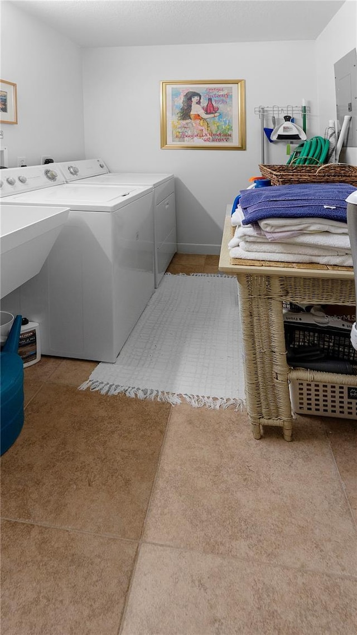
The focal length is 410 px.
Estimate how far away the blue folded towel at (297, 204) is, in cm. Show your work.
Endpoints: (238, 204), (346, 203)
True span ≈ 34.0 cm
Apparent span = sqrt((346 - 238)^2 + (204 - 203)^2) = 108 px
Distance from the camera = focal length * true span / apparent span = 410 * 34.0 / 108 = 129.1 cm
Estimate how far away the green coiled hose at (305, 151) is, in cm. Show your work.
Endpoints: (287, 160), (327, 159)
True span ≈ 31.1 cm
Apparent span = sqrt((327 - 287)^2 + (160 - 159)^2) = 40 px
Distance from the camera = focal length * true span / apparent span = 410 * 31.1 / 40 = 318.8 cm
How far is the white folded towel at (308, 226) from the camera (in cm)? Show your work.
Endpoints: (258, 224), (347, 227)
True span ≈ 27.6 cm
Apparent span = sqrt((347 - 258)^2 + (227 - 224)^2) = 89 px
Distance from the camera = focal length * true span / apparent span = 410 * 27.6 / 89 = 127.1 cm
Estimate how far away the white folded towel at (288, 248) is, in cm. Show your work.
Endpoints: (239, 245), (350, 252)
True span ≈ 36.3 cm
Apparent span = sqrt((350 - 239)^2 + (252 - 245)^2) = 111 px
Distance from the camera = focal length * true span / apparent span = 410 * 36.3 / 111 = 134.1 cm
